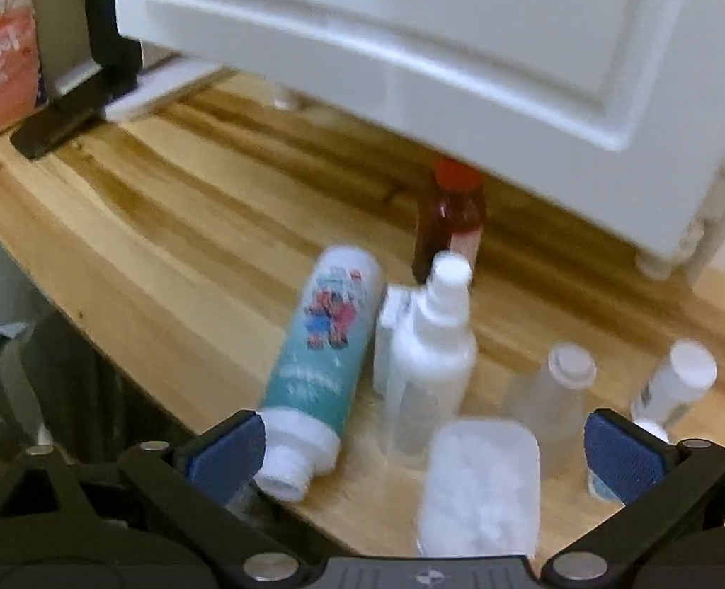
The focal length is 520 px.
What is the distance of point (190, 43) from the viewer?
294mm

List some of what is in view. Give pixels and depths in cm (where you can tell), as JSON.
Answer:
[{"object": "clear tub", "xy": [483, 485]}, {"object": "wooden board", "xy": [140, 223], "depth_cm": 41.2}, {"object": "teal bottle", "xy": [321, 357], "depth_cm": 27.5}, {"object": "white spray bottle", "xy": [434, 357], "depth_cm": 21.8}]

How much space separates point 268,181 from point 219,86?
8.79 inches

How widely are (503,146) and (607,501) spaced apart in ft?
0.687

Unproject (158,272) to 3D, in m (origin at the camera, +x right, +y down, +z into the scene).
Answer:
(-0.154, -0.016, 0.374)

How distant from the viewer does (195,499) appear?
72mm

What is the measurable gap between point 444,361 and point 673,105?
0.138 meters

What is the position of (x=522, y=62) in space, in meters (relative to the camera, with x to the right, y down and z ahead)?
(0.060, -0.091, 0.183)

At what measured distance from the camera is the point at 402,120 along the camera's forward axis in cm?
23.5

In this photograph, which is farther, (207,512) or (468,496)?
(468,496)

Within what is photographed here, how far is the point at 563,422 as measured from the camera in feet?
0.801

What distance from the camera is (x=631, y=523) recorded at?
0.198 ft

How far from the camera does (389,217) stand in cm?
43.1

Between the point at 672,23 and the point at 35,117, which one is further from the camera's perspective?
the point at 35,117

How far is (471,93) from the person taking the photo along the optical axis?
0.204 m

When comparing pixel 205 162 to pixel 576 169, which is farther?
pixel 205 162

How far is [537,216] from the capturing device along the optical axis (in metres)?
0.444

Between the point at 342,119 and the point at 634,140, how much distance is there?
41.2 centimetres
